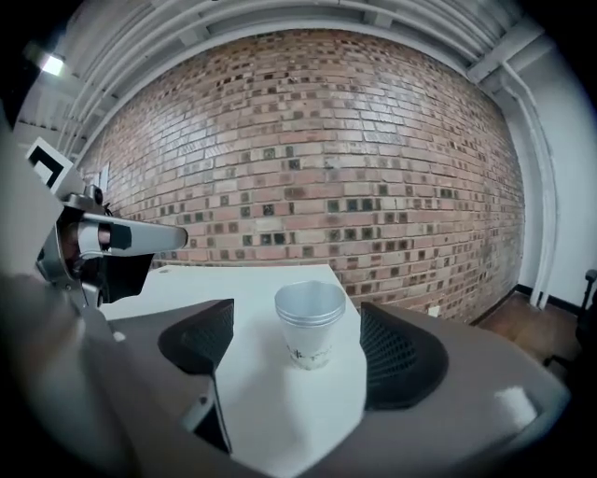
Q: Of the surface at (231, 352) and the surface at (178, 190), which is a longer way from the camera?
A: The surface at (178, 190)
Q: Of the surface at (316, 152) and the surface at (175, 293), which one is farther from the camera?
A: The surface at (316, 152)
Q: does the surface at (262, 130) exceed 30 cm in distance from the camera
(yes/no)
A: Yes
Q: How much distance separates the camera from the surface at (194, 220)?
A: Roughly 55.6 cm
